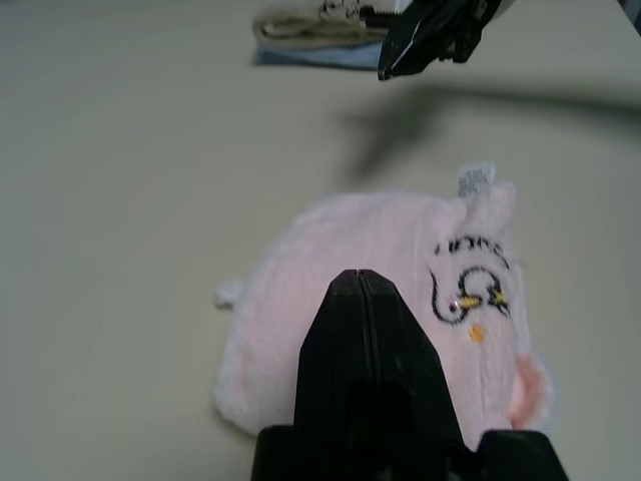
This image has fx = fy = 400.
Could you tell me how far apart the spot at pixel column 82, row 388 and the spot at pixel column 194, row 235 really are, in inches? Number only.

4.3

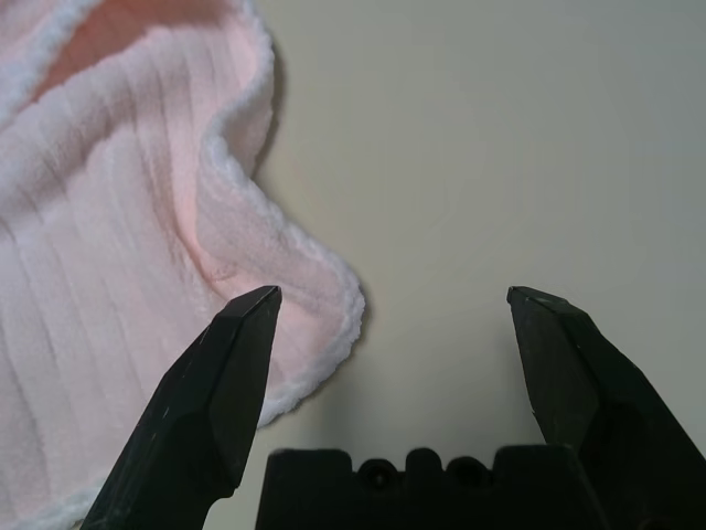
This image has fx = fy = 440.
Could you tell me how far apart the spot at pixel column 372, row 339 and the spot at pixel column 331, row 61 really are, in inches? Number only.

5.8

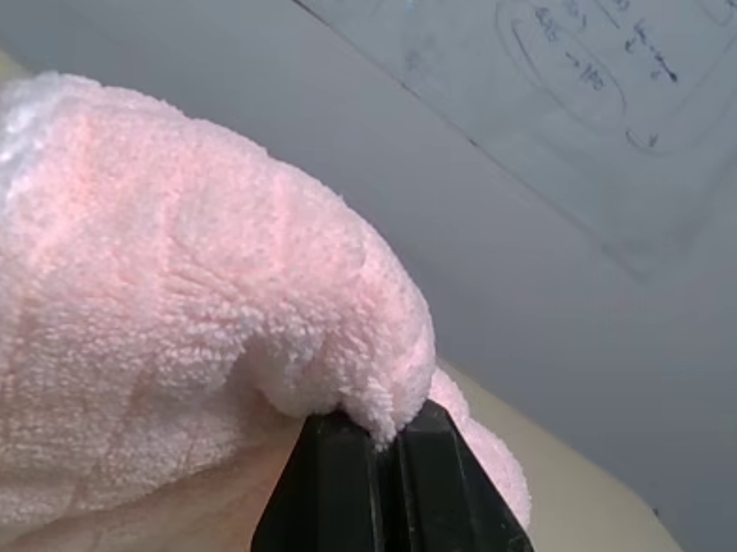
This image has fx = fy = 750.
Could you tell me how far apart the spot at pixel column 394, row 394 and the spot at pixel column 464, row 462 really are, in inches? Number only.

0.6

